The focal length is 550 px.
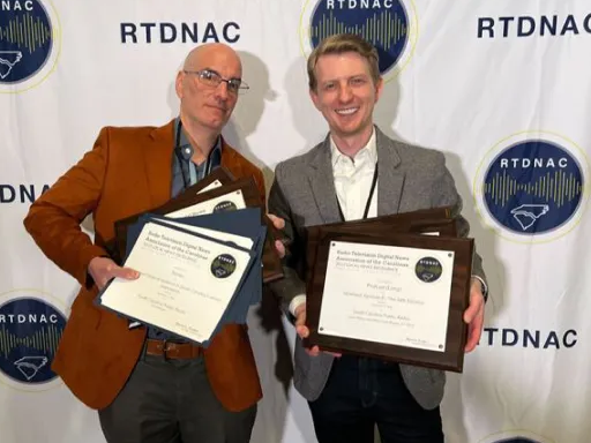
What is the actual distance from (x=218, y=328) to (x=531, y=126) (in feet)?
4.01

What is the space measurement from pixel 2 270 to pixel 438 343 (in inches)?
57.8

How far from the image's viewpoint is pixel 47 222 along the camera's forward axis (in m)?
1.27

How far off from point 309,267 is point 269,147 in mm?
616

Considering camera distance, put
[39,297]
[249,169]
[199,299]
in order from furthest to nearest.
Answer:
[39,297] → [249,169] → [199,299]

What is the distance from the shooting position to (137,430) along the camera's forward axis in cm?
140

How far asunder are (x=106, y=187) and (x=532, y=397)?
159cm

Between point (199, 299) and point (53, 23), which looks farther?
point (53, 23)

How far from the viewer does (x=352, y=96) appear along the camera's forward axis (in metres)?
1.33

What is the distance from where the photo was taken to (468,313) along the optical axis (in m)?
1.23

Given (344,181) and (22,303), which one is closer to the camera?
(344,181)

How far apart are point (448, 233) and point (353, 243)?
0.21 metres

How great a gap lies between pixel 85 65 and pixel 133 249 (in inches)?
32.1

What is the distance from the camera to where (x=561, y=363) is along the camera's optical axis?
1919 millimetres

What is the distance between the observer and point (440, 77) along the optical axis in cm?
176

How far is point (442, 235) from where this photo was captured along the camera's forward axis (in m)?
1.23

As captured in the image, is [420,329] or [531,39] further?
[531,39]

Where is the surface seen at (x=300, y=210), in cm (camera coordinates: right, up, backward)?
(1, 3, -140)

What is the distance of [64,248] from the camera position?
1.26m

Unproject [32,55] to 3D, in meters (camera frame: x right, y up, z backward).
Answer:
(-0.85, 0.54, -1.73)

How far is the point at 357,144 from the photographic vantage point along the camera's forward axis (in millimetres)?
1406

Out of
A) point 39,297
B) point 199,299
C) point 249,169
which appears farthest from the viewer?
point 39,297

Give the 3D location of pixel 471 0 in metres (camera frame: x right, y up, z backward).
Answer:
(0.54, 0.69, -1.72)
